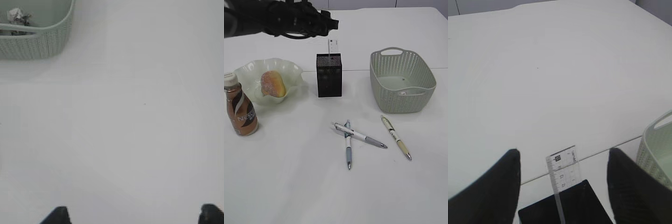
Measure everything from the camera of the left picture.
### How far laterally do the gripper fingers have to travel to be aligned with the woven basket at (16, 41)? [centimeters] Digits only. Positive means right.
-12.3

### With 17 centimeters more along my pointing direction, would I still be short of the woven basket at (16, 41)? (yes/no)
Yes.

